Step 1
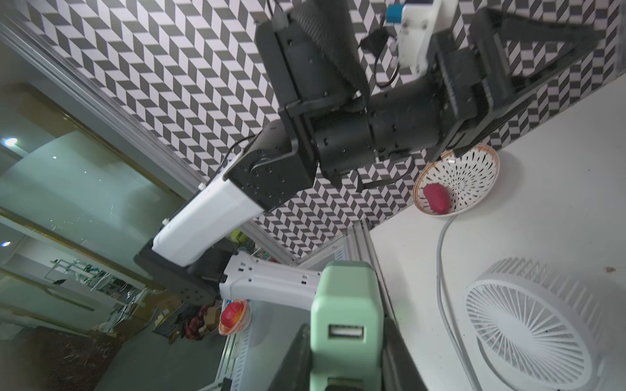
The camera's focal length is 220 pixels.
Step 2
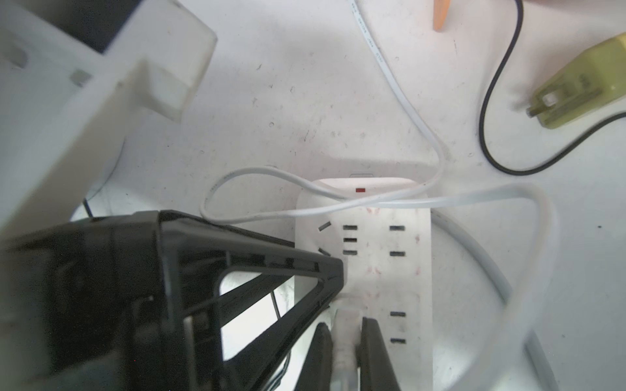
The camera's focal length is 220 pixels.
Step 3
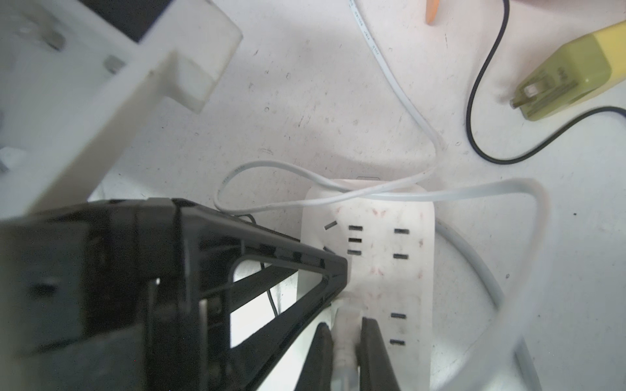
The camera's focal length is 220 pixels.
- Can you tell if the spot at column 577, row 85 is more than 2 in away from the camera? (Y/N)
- Y
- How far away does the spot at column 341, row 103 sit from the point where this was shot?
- 6.3 in
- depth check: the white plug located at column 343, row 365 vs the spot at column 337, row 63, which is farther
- the spot at column 337, row 63
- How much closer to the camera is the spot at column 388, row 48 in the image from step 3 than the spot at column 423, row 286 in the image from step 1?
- 10.0 in
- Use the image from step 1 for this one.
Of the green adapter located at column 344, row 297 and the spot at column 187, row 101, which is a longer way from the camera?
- the spot at column 187, row 101
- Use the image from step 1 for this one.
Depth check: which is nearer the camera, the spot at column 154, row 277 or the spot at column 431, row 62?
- the spot at column 431, row 62
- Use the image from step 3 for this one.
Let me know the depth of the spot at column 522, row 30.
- 6.1 in
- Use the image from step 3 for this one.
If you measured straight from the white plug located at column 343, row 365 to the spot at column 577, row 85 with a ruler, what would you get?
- 6.9 in
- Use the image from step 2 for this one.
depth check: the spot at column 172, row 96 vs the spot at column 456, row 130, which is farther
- the spot at column 456, row 130
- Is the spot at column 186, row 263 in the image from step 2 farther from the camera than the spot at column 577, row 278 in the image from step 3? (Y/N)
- N
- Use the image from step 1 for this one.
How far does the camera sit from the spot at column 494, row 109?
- 5.8 in
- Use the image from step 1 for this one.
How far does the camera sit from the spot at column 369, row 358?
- 3.0 in
